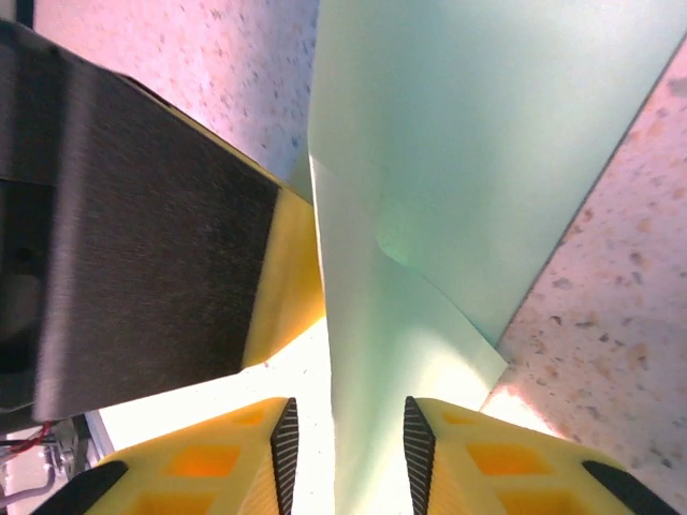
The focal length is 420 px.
distance camera the point at (434,421)
3.0in.
What's the depth to the dark block at pixel (141,216)?
2.6in.
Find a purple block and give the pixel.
Not in the image.
